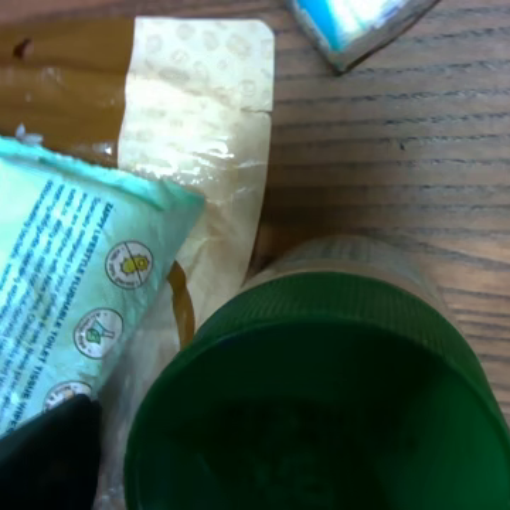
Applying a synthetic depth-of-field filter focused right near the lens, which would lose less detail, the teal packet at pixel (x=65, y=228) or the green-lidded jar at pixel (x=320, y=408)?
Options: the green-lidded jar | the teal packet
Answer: the green-lidded jar
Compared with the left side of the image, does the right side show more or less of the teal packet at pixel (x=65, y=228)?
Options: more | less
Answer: less
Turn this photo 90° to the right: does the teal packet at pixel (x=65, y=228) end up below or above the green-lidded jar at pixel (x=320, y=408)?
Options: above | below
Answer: above
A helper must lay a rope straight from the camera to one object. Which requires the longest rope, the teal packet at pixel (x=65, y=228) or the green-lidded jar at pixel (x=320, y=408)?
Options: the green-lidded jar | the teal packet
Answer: the teal packet
